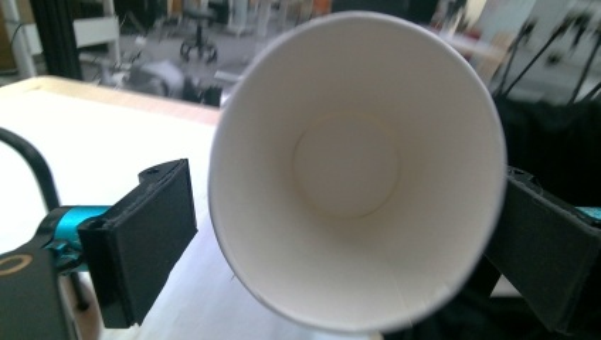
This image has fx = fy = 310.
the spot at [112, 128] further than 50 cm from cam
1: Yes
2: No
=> 2
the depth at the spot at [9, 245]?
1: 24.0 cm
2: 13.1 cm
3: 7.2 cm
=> 1
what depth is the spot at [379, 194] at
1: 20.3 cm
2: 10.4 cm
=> 2
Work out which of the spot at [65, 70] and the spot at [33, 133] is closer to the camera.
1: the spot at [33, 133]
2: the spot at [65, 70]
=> 1
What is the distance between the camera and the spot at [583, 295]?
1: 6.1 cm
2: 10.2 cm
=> 1
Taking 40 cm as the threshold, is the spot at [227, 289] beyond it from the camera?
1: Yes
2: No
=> 2
